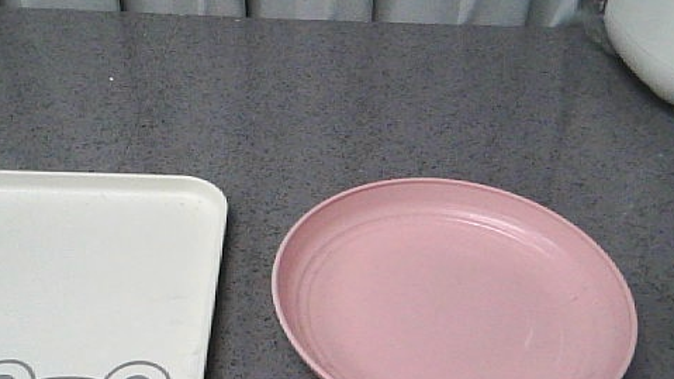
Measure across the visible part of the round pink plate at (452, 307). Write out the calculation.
Actual size ~ 19.4 cm
Edge pixels: (273, 268), (633, 348)
Size in pixels = sqrt((633 - 273)**2 + (348 - 268)**2) = 369 px
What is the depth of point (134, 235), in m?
0.450
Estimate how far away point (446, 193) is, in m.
0.465
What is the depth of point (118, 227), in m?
0.455
